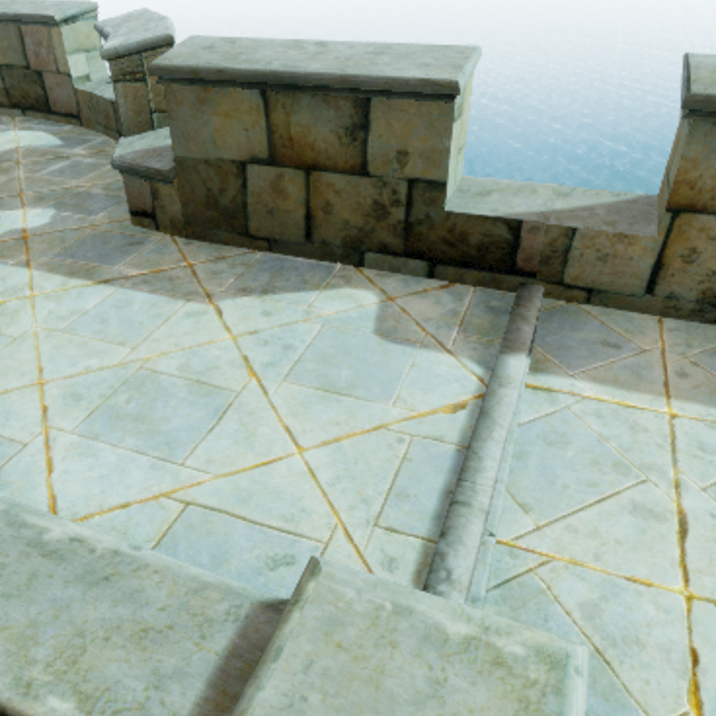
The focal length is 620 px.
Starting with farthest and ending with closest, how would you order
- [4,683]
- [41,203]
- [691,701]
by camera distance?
[41,203] > [691,701] > [4,683]

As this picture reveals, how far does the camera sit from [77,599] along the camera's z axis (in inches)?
92.9

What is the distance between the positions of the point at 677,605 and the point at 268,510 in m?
1.77

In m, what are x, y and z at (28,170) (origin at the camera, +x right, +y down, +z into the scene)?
(-3.92, -2.22, 7.09)

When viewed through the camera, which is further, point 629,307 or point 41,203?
point 41,203

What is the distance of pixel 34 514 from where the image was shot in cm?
270

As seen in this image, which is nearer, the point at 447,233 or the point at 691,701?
the point at 691,701

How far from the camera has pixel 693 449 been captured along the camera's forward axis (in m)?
3.39

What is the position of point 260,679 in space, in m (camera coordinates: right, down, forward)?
(-0.31, 0.99, 1.91)

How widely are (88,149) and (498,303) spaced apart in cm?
597

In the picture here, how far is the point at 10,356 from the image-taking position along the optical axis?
3.97 metres

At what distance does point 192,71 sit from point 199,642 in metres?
3.99

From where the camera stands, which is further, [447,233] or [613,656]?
[447,233]

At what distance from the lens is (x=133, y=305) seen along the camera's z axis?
4.54m

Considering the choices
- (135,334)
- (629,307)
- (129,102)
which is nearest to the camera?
(135,334)

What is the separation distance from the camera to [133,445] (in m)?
3.30

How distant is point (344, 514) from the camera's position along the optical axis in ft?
9.71

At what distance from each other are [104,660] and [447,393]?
2.29 meters

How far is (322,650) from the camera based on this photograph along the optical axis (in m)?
1.99

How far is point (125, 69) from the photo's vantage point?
559cm

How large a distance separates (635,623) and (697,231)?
2651 millimetres

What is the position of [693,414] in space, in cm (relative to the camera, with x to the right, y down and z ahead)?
(185, 31, 363)

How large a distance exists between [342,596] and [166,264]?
3.69 metres
